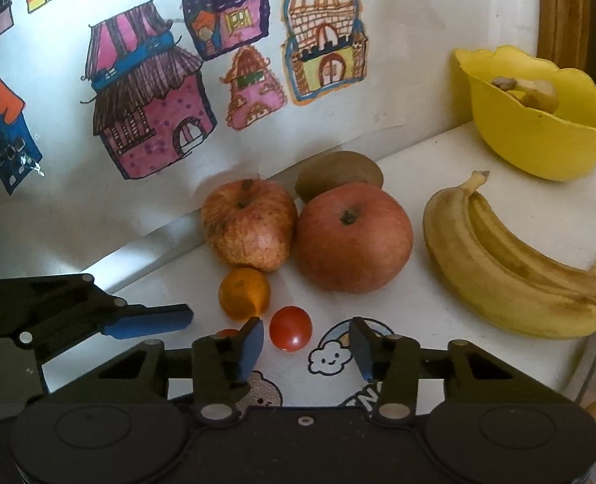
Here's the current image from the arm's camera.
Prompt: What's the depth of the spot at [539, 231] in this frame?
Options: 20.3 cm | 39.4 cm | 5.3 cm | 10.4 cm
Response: 20.3 cm

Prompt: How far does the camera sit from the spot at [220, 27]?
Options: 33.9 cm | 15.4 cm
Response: 15.4 cm

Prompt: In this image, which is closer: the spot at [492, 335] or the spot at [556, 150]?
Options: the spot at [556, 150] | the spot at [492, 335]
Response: the spot at [492, 335]

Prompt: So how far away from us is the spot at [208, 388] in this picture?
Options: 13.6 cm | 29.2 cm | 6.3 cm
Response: 6.3 cm

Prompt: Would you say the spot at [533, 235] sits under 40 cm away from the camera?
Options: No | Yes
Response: Yes

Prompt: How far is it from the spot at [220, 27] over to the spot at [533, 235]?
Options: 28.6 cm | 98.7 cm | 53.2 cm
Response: 28.6 cm

